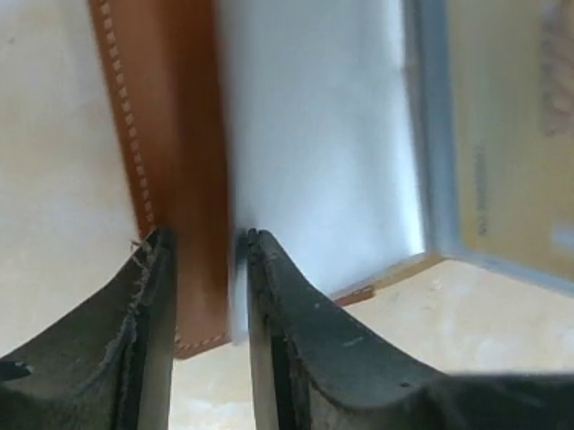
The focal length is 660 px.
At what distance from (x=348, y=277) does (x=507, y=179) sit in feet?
0.156

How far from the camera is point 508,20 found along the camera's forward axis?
0.141 meters

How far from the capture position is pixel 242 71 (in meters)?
0.149

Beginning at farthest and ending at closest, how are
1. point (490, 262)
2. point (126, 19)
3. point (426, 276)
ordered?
point (426, 276)
point (490, 262)
point (126, 19)

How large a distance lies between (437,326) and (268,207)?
0.074 meters

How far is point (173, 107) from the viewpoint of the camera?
0.149 metres

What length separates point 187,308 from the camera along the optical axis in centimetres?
16.7

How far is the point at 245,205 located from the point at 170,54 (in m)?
0.040

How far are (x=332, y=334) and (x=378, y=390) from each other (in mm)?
23

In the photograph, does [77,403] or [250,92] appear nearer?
[77,403]

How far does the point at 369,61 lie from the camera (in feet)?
0.518

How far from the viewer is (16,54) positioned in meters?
0.136

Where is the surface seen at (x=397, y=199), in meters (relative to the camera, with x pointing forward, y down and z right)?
(0.175, -0.004, 0.028)

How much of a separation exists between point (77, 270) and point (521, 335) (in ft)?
0.456

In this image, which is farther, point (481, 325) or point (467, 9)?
point (481, 325)

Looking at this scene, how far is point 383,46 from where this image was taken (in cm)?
15.8

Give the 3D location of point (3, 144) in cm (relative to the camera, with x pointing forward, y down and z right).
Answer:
(14.2, -1.6, -6.4)

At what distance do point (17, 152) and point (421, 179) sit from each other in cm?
10.0

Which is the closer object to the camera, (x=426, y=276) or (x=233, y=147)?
(x=233, y=147)

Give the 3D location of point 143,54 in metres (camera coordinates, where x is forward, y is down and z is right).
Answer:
(0.143, -0.036, -0.032)

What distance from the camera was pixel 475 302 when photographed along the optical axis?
207 mm

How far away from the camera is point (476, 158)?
161mm

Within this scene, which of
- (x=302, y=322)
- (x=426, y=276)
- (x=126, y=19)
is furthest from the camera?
(x=426, y=276)
